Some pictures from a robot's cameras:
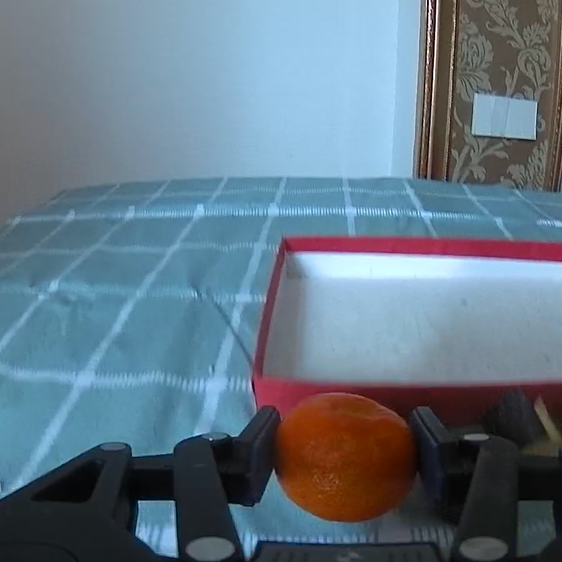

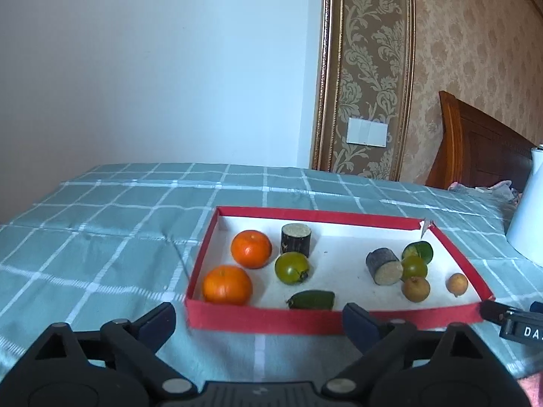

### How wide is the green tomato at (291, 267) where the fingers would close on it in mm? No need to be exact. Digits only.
35

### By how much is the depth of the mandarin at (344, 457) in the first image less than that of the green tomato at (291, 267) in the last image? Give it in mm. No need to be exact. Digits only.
146

